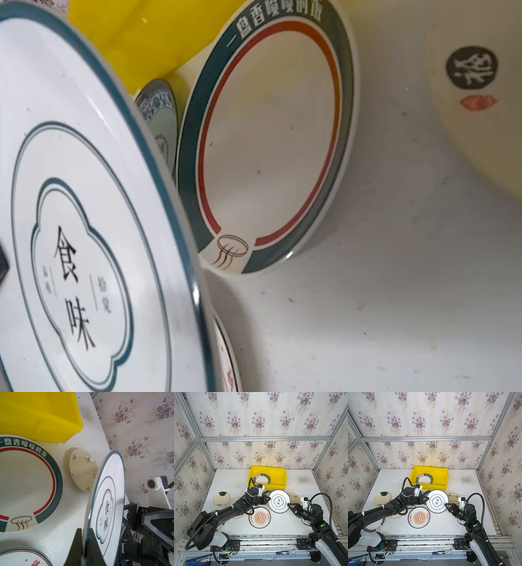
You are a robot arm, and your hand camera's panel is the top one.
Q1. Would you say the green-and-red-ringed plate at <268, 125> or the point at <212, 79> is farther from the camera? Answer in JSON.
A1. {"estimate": "point at <212, 79>"}

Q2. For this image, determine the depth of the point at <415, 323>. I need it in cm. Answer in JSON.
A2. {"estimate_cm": 20.9}

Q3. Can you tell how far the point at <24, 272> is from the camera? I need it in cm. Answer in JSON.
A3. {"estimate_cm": 17.4}

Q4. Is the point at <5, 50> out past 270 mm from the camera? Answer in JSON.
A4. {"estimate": false}

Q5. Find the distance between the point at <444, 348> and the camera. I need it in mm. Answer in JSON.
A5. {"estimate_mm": 198}

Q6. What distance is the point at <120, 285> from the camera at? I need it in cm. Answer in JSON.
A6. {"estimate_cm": 11.7}

